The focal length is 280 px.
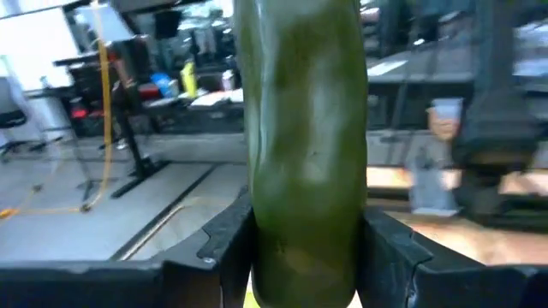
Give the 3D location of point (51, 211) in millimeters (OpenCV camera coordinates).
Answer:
(-1869, 459, 2280)

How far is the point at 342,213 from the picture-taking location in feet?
0.253

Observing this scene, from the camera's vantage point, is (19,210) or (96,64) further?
(19,210)

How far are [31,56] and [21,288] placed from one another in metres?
4.323

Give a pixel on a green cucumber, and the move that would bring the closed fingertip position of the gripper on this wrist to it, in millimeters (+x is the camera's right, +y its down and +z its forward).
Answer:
[305,128], offset (-2, -27, -35)

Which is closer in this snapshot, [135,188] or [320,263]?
[320,263]

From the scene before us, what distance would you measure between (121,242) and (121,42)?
2226 mm

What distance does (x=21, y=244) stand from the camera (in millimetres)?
1911

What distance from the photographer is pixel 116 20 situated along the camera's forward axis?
300.1 centimetres

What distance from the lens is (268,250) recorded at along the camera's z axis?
82 mm

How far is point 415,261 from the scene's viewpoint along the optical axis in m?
0.059

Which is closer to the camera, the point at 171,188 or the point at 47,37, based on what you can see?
the point at 171,188

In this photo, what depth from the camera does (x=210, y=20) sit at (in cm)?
341.8

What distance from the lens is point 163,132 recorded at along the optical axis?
3739 mm

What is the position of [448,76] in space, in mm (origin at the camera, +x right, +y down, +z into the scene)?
(435, -203, 696)

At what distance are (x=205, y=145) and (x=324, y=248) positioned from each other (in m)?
3.331

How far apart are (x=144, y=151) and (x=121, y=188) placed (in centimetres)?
100.8

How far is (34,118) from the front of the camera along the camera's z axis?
11.803ft
